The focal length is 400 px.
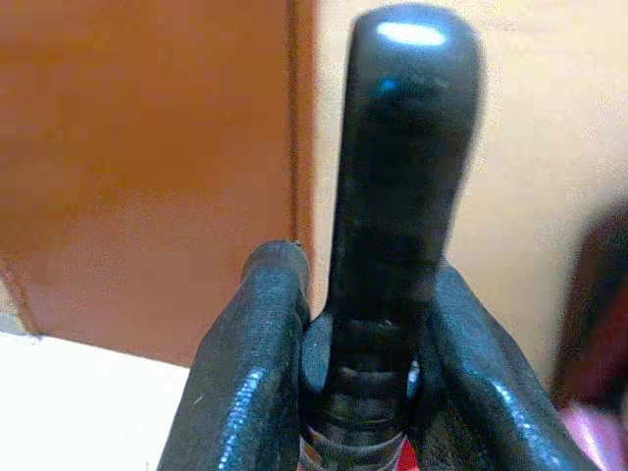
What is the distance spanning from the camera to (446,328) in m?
0.065

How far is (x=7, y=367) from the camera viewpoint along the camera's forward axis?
1.082m

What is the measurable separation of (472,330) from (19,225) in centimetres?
107.7

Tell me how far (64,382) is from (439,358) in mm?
1243

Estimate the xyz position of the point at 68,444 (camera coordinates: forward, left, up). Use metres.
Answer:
(0.883, 0.550, -0.484)

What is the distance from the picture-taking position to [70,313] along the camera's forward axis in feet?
3.295

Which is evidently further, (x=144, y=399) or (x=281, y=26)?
(x=144, y=399)

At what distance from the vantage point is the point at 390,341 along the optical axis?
2.43 inches

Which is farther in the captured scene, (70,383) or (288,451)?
(70,383)

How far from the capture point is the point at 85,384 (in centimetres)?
102.8

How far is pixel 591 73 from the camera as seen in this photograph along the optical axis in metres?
0.485

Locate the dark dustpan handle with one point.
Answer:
(406, 148)

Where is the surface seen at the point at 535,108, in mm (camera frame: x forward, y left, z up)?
(521, -293, 160)

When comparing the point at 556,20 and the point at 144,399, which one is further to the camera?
the point at 144,399

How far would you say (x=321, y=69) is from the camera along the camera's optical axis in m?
0.566

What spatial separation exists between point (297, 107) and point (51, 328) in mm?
943

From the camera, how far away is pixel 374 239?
5.7 cm

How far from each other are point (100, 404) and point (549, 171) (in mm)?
1089
